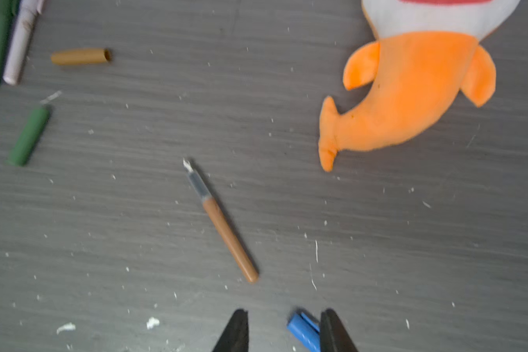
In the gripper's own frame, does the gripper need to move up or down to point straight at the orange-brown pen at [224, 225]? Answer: Move the gripper down.
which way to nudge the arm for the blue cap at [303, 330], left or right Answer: Right, no doubt.
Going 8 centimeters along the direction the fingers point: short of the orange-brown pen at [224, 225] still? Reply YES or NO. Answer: YES.
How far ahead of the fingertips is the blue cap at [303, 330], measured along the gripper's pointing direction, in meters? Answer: Approximately 0.075 meters.
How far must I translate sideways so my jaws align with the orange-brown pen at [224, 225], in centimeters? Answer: Probably 5.3 centimeters left.
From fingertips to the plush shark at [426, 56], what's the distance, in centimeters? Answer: I'd put it at 20.6 centimeters.
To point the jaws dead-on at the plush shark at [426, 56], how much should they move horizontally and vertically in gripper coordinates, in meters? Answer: It's 0.113 meters right and 0.071 meters up.
